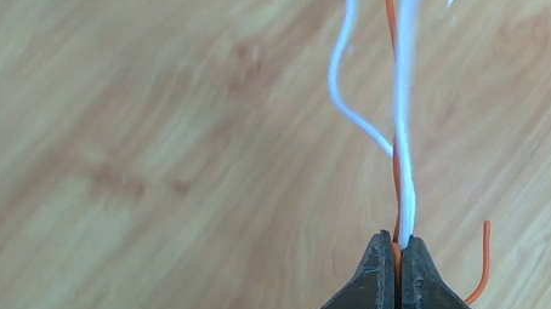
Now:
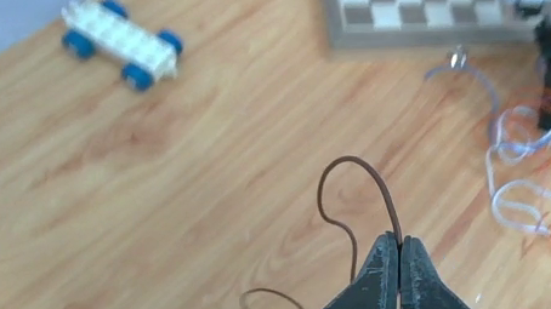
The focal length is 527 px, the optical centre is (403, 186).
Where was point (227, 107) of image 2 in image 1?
out of view
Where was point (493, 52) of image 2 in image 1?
out of view
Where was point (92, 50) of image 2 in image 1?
out of view
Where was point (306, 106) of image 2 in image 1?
out of view
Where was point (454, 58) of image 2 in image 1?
out of view
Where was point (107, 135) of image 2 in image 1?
out of view
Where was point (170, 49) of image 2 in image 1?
out of view
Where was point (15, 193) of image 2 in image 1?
out of view
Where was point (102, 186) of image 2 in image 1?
out of view
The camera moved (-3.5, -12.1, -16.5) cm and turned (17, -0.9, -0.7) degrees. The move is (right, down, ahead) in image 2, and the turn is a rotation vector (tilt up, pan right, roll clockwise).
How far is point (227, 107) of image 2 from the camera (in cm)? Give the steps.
In image 1: out of view, so can't triangulate
Estimated depth ≈ 51.6 cm
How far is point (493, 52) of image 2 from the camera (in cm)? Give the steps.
In image 1: out of view, so can't triangulate
Estimated depth ≈ 61.5 cm
